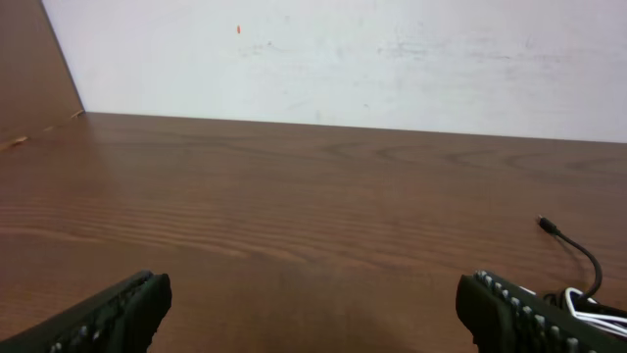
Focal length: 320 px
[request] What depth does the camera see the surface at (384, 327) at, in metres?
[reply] approx. 0.264 metres
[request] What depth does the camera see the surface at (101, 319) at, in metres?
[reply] approx. 0.070 metres
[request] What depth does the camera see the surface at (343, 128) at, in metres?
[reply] approx. 0.606 metres
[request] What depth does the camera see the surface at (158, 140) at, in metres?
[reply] approx. 0.551 metres
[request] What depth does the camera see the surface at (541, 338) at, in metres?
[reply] approx. 0.067 metres
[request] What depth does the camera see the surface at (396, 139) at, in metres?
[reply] approx. 0.568 metres
